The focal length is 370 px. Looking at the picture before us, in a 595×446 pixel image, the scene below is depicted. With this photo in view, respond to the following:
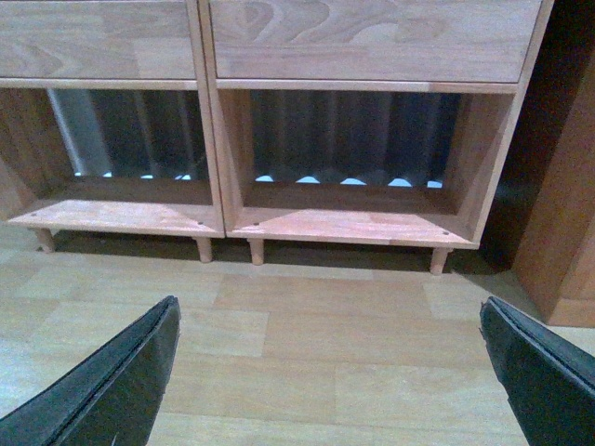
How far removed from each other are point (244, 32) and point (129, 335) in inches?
27.66

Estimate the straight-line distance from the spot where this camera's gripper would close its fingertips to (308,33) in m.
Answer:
0.67

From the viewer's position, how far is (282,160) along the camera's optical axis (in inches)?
44.30

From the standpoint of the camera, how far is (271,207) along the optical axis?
3.319 feet

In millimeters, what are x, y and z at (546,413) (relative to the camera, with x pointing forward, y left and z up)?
(78, -53, -40)

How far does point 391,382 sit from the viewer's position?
0.69 meters

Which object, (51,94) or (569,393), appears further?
(51,94)

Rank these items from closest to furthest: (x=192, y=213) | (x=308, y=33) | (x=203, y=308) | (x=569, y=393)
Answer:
(x=569, y=393)
(x=308, y=33)
(x=203, y=308)
(x=192, y=213)

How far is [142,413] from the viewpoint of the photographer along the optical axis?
0.08 metres

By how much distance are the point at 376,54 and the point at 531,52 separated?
0.27 m

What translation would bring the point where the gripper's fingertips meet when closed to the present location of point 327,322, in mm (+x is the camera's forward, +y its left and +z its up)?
(715, -58, -188)

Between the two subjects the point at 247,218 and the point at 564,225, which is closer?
the point at 564,225

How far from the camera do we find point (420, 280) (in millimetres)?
929

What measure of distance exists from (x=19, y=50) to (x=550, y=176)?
3.640ft

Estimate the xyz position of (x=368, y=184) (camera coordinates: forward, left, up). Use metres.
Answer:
(1.146, -0.219, 0.133)

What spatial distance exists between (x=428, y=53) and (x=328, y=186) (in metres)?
0.50

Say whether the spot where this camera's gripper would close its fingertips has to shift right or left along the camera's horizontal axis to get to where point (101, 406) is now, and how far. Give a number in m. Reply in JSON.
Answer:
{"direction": "left", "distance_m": 0.044}

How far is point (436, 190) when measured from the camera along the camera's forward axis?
3.497ft

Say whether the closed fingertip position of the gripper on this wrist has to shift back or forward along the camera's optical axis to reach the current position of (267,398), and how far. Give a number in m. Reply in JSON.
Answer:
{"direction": "forward", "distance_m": 0.565}

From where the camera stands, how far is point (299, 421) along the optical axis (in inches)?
24.80

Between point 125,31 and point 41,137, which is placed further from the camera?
point 41,137

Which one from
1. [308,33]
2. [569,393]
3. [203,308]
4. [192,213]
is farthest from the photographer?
[192,213]

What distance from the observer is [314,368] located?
719mm

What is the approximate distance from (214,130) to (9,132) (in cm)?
56.5

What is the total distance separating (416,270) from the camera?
958 millimetres

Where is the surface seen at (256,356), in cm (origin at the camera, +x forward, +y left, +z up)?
(74.1, 8.3, -25.9)

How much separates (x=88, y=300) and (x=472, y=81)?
3.138 feet
